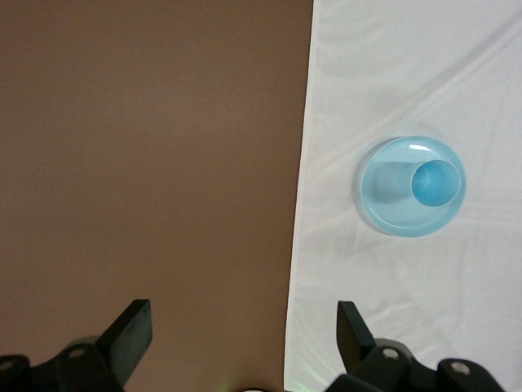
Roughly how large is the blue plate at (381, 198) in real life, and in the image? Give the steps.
Physical size ≈ 19.0 cm
Edges: (359, 186), (466, 186)
Size in the image = 466 - 359 = 107 px
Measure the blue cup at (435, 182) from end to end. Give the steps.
Physical size ≈ 7.7 cm
Edges: (435, 160), (435, 206)
Size in the image = 206 - 160 = 46 px
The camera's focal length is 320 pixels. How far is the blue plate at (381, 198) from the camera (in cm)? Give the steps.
Distance = focal length × physical size / size in the image = 320 × 19.0 / 107 = 56.8 cm
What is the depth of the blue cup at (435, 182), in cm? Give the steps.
Distance = focal length × physical size / size in the image = 320 × 7.7 / 46 = 53.6 cm
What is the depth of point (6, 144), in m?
0.620
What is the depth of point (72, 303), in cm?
66.8
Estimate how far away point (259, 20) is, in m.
0.548
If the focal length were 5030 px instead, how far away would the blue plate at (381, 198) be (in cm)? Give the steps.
Distance = focal length × physical size / size in the image = 5030 × 19.0 / 107 = 893.2 cm
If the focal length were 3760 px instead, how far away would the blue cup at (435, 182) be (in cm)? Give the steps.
Distance = focal length × physical size / size in the image = 3760 × 7.7 / 46 = 629.4 cm
